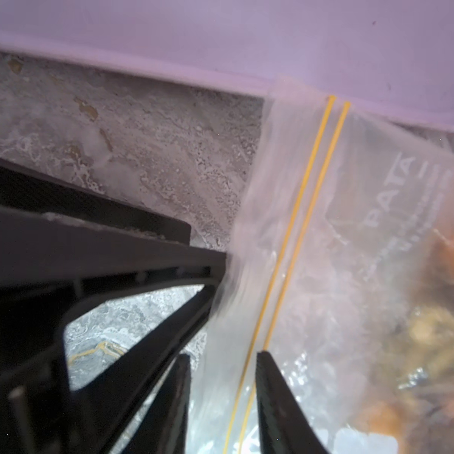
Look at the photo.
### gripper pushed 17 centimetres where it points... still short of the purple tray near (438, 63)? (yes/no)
No

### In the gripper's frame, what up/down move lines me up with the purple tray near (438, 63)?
Go 9.7 centimetres up.

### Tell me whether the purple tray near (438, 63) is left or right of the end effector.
I'd say right.

